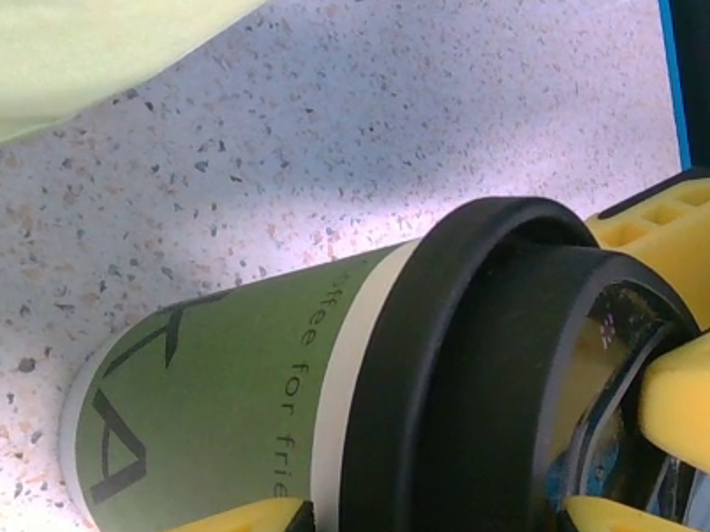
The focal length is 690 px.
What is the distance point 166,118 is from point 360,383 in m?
0.130

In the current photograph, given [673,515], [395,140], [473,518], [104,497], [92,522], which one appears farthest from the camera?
[395,140]

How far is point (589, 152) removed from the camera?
1.344 ft

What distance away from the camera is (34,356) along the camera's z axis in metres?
0.161

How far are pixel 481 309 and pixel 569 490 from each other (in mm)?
27

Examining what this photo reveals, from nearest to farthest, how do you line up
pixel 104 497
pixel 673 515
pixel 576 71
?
pixel 673 515 < pixel 104 497 < pixel 576 71

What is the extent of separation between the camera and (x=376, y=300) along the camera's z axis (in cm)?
9.5

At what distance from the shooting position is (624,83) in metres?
0.469

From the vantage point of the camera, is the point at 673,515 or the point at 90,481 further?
the point at 90,481

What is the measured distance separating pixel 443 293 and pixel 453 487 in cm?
2.4

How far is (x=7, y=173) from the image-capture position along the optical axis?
0.527ft

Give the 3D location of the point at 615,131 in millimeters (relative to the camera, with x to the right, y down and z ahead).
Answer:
(175, -90, 447)

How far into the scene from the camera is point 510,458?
7.8 cm

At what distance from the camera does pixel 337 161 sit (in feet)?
0.791

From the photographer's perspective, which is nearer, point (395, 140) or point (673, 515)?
point (673, 515)

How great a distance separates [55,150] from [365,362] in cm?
11.5

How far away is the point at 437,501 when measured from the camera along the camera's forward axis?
8.1 centimetres

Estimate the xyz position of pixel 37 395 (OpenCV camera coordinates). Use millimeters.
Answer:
(-71, 29, 161)

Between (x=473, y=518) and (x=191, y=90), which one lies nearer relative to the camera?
(x=473, y=518)

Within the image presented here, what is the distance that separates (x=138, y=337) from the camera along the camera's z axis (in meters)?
0.156

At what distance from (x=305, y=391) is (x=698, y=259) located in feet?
0.354

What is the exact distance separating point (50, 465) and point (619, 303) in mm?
130

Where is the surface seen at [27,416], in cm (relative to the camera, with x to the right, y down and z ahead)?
(-7.3, 3.4, 15.8)
